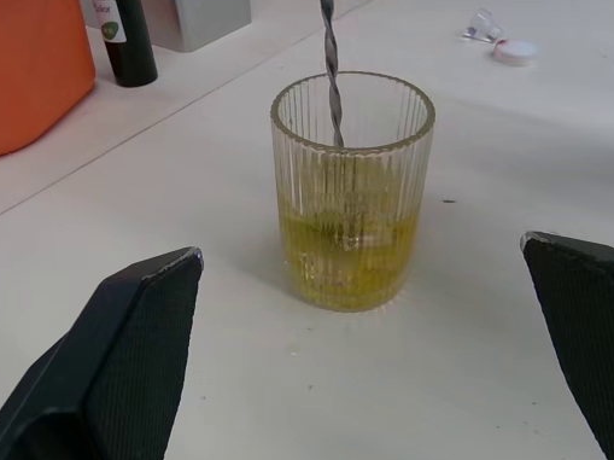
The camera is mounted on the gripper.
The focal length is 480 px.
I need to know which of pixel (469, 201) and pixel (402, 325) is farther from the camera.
pixel (469, 201)
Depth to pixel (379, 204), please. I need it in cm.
19.8
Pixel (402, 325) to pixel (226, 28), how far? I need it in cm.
39.0
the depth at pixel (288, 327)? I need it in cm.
22.9
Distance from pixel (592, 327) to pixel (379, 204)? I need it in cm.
12.5
